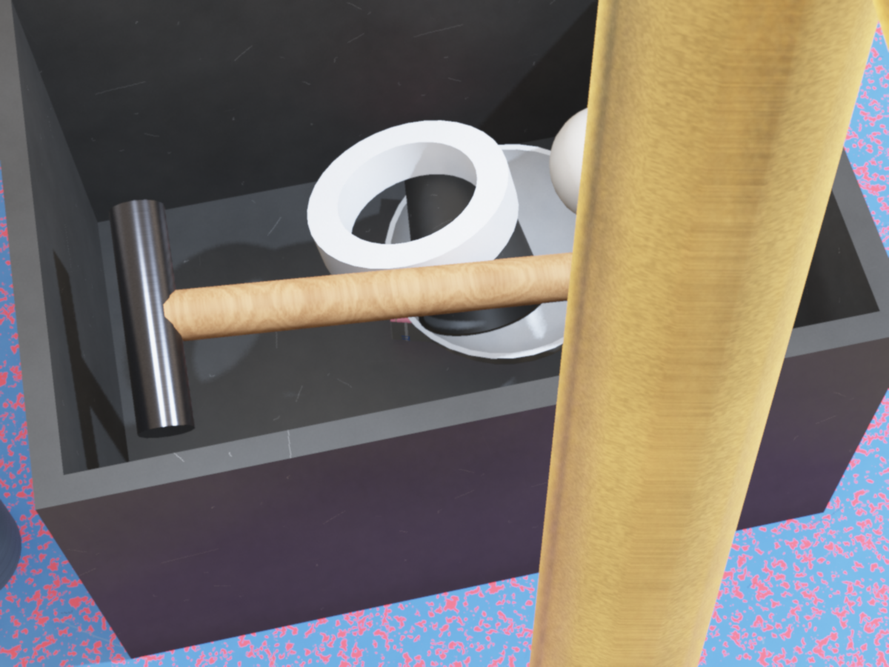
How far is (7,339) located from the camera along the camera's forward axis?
97.6 cm

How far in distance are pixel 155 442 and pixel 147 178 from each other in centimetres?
16.6

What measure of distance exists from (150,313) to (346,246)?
0.119 meters

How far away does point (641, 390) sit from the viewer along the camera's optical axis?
1.376ft

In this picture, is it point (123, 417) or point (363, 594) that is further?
point (123, 417)

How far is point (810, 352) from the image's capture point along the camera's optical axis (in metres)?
0.717

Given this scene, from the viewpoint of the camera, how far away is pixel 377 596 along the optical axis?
2.878 feet

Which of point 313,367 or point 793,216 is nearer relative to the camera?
point 793,216

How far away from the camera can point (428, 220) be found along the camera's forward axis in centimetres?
86.7

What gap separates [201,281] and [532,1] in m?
0.268

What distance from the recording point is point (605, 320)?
0.410 metres

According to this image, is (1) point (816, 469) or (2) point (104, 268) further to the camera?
(2) point (104, 268)

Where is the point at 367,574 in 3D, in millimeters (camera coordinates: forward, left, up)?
(843, 41, -128)

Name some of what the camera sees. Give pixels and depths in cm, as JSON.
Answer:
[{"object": "hammer", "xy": [282, 305], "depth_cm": 76.1}]

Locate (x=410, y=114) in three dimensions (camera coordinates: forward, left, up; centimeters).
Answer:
(98.2, 2.1, 13.5)

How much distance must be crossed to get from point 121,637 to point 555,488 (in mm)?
426

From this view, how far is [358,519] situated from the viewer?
774mm

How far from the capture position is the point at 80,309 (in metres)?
0.852
